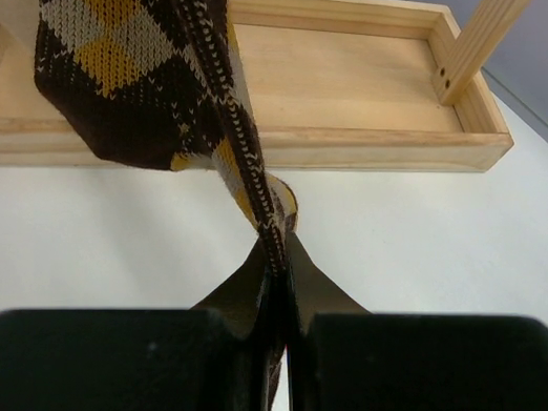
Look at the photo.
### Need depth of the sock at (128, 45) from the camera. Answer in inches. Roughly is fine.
About 4 in from the camera.

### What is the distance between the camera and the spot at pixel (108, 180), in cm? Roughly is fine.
39 cm.

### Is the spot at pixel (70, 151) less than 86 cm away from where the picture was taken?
yes

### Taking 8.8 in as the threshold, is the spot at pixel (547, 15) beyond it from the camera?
yes

